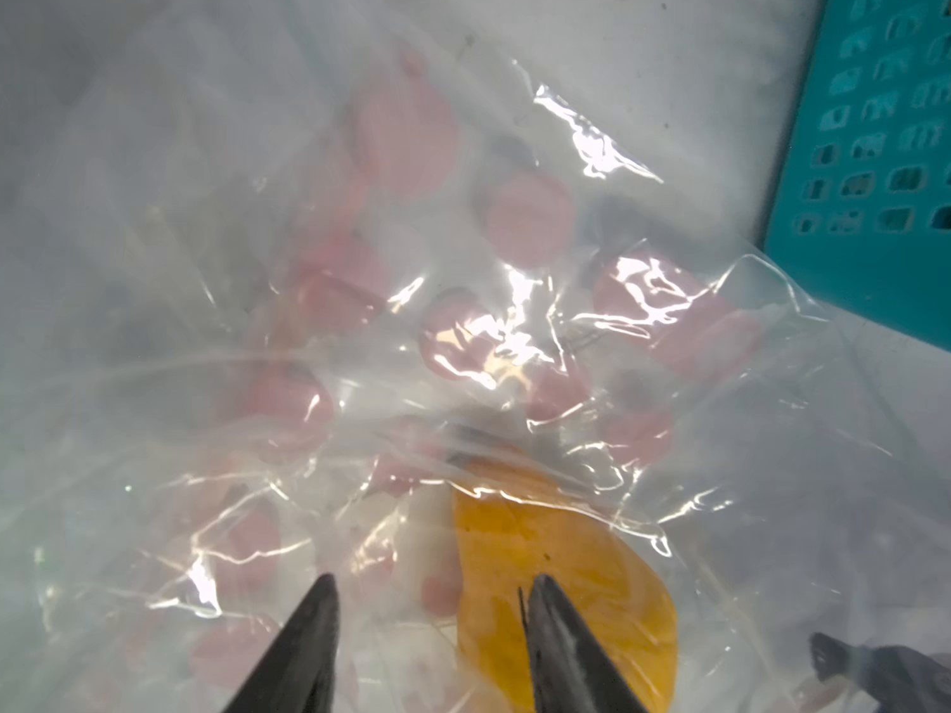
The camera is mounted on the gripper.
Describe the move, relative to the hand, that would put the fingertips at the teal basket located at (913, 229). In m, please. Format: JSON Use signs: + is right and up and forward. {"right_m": 0.132, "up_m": 0.064, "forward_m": 0.060}
